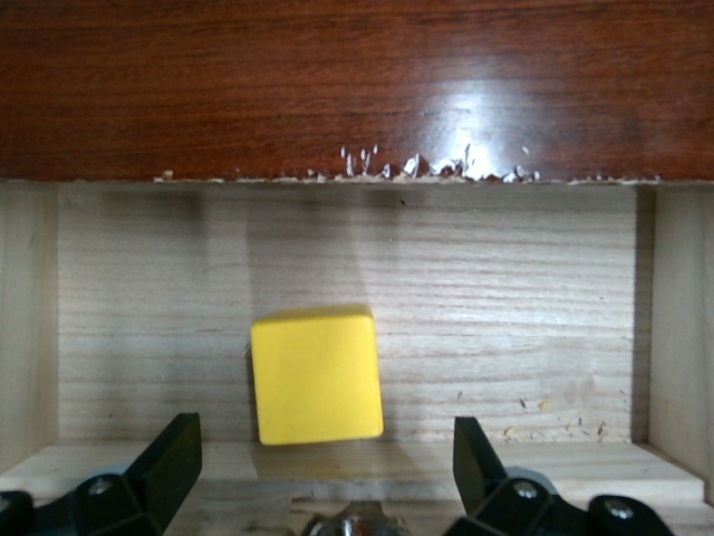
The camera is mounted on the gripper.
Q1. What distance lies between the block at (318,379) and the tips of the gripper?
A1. 1.9 cm

